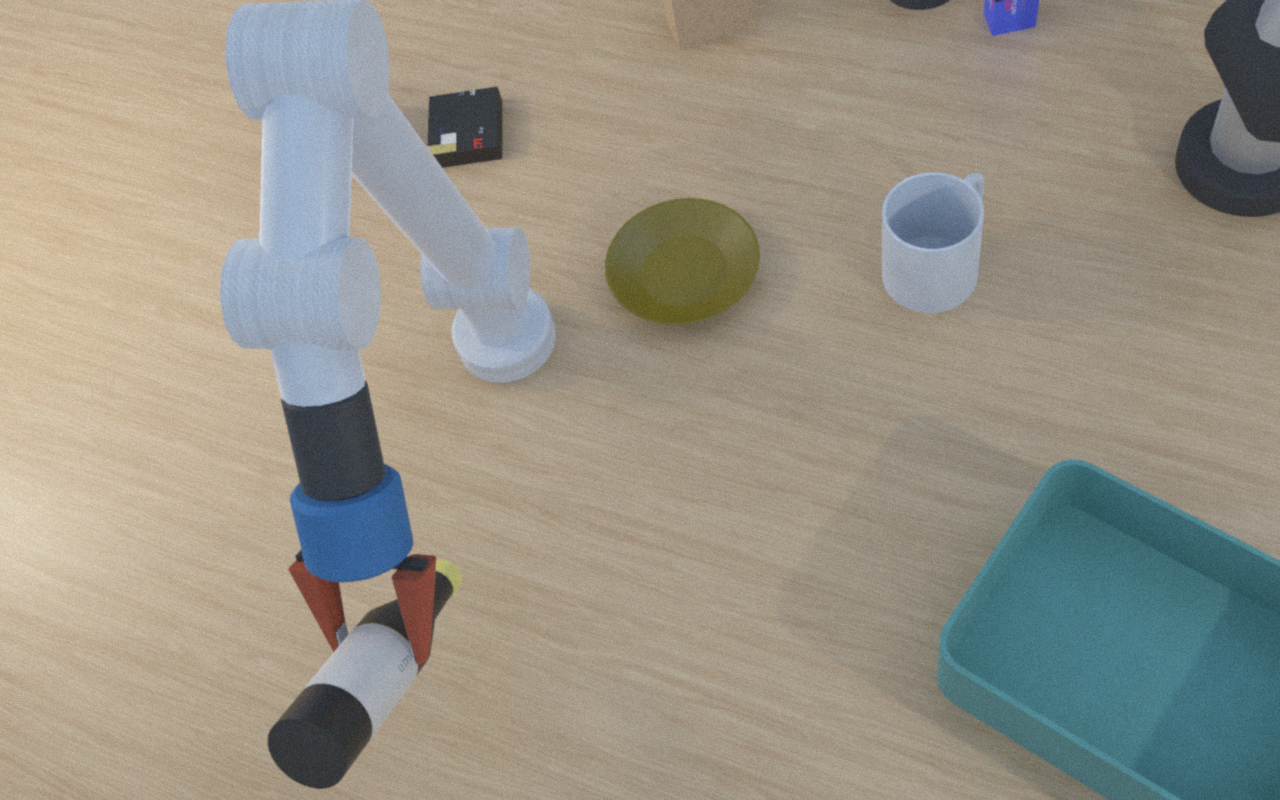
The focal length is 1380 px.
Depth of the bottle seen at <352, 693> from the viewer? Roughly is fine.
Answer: 1.0 m
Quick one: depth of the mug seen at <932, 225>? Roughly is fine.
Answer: 1.3 m
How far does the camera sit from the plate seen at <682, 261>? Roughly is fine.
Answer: 1.4 m
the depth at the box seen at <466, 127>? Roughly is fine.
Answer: 1.5 m
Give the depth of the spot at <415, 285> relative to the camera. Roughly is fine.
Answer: 1.4 m
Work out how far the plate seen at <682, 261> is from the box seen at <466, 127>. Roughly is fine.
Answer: 0.3 m
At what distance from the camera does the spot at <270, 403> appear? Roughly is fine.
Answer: 1.4 m
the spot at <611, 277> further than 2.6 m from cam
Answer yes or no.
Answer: No
